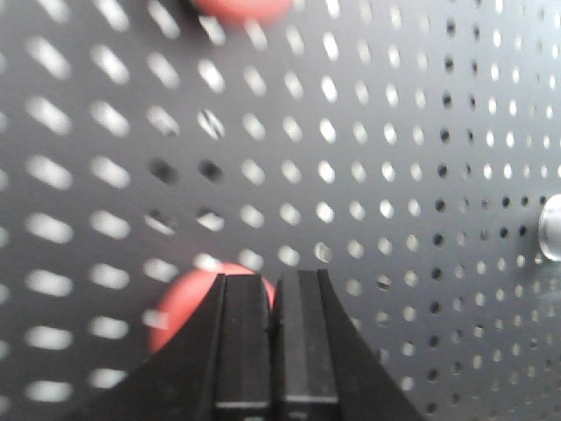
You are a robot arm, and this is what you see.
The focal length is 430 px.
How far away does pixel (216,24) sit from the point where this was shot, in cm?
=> 14.4 cm.
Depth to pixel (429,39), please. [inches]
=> 7.4 in.
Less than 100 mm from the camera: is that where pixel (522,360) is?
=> No.
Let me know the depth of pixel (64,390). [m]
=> 0.135 m.
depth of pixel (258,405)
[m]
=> 0.072 m.
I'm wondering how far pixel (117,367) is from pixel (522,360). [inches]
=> 8.8 in.
